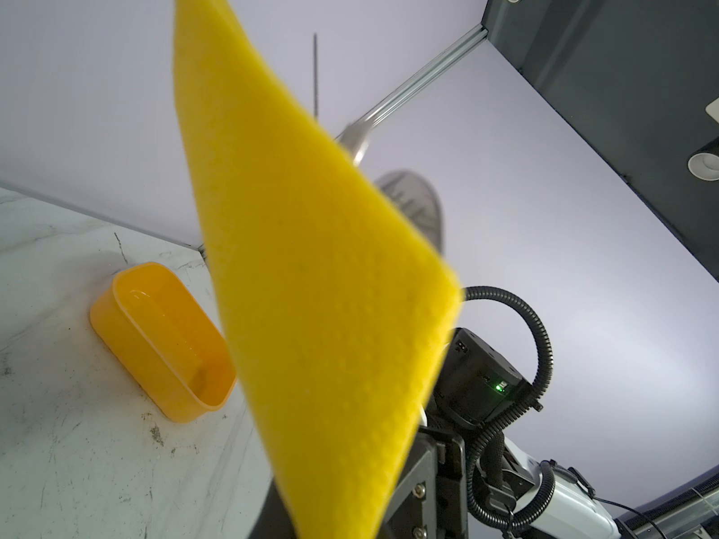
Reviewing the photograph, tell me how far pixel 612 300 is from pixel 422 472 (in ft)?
2.480

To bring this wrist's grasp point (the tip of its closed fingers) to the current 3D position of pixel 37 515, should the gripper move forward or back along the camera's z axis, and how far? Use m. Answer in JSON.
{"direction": "forward", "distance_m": 0.148}

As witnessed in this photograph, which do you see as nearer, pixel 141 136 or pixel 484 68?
pixel 141 136

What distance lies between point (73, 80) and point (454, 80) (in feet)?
2.666

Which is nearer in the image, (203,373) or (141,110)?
(141,110)

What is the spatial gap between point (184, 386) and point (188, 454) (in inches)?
4.14

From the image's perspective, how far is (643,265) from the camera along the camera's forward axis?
734 mm

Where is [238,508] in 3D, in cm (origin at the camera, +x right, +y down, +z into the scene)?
(-19.1, 35.0, 45.9)

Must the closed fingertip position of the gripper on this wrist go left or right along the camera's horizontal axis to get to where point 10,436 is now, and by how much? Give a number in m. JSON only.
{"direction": "left", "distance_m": 0.319}

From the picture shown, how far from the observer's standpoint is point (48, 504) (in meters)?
0.253

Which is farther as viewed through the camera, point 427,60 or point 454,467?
point 427,60

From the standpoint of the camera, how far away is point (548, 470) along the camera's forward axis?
13.24 inches

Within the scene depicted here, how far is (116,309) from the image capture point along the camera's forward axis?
37.1 cm

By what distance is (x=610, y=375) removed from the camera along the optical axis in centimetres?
72.1

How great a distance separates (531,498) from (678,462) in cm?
63.8

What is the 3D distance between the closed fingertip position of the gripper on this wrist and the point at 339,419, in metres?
0.044

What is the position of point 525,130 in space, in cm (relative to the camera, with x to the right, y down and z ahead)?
(39.6, -31.7, 79.1)

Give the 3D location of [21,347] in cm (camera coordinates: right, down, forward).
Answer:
(-37.7, 8.2, 29.4)

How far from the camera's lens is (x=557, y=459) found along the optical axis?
718 mm

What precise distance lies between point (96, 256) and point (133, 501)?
352 mm

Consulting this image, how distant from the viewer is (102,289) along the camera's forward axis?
1.422 feet

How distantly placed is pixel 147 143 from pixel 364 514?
2.058ft

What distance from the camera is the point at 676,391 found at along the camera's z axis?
70.5cm

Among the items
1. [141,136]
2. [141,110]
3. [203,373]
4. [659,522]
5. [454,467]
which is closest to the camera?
[454,467]

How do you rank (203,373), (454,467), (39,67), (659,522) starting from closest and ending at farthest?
(454,467)
(39,67)
(203,373)
(659,522)

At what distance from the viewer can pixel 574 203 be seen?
76.2cm

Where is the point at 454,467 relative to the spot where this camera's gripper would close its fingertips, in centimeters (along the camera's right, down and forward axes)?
(7.0, 6.5, 10.4)
